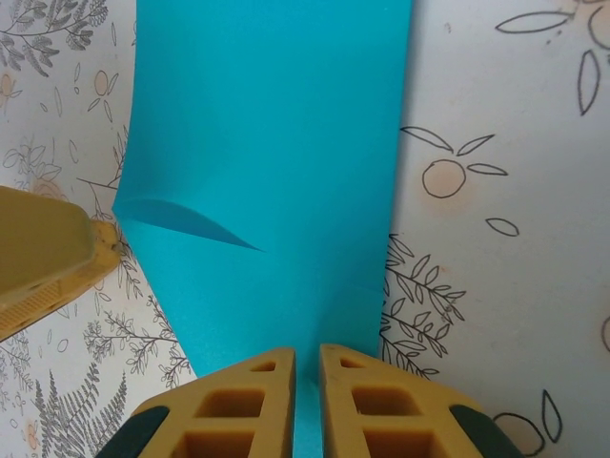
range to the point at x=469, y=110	73 mm.
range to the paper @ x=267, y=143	99 mm.
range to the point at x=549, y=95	66 mm.
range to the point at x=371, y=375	75 mm.
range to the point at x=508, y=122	70 mm.
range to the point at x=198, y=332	118 mm.
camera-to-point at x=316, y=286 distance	94 mm.
